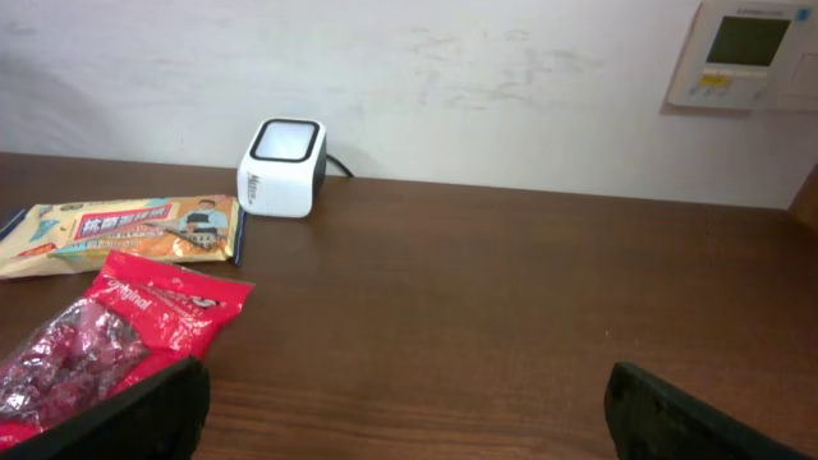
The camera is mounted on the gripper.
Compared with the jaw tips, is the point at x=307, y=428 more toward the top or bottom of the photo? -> bottom
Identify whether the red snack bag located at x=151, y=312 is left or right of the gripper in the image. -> left
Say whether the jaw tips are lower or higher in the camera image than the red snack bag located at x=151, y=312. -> lower
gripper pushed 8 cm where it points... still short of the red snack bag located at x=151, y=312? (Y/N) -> Y
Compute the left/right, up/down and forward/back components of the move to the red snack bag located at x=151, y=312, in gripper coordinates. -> left 17.6 cm, then down 9.9 cm, then forward 16.1 cm
